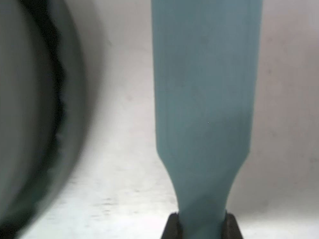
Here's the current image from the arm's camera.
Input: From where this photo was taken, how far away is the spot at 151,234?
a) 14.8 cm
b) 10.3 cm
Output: a) 14.8 cm
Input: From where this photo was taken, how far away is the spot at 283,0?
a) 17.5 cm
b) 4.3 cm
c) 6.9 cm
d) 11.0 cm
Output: d) 11.0 cm
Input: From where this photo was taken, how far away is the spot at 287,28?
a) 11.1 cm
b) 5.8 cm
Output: a) 11.1 cm
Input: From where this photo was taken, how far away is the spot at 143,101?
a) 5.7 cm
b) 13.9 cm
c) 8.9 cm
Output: b) 13.9 cm
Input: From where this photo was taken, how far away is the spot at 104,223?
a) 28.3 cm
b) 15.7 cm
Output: b) 15.7 cm
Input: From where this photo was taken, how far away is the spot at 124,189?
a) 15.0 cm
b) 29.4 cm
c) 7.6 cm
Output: a) 15.0 cm
